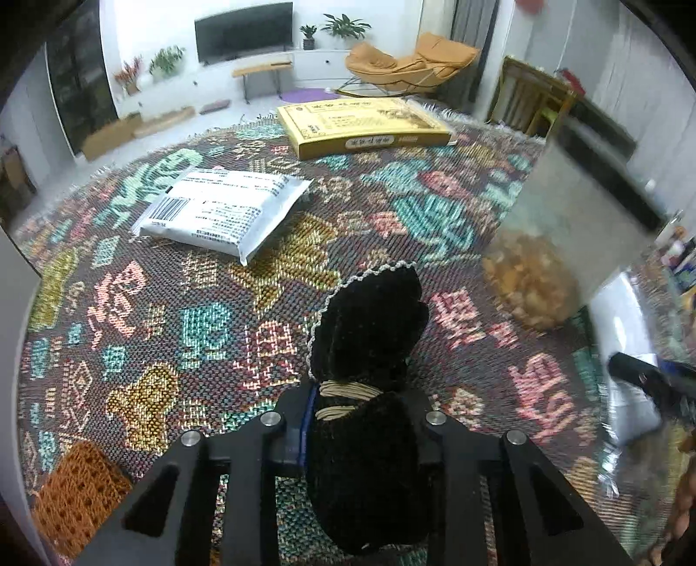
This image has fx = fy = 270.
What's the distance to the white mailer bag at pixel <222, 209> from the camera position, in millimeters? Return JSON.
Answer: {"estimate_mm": 158}
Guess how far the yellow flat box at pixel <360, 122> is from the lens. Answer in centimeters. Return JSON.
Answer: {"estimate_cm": 25.0}
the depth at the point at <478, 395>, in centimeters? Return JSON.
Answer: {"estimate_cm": 12.9}
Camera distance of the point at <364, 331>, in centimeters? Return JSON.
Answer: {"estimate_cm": 10.1}
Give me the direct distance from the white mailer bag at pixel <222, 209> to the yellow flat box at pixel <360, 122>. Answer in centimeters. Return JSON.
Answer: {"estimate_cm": 19.0}
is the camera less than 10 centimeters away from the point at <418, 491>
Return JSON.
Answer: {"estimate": true}
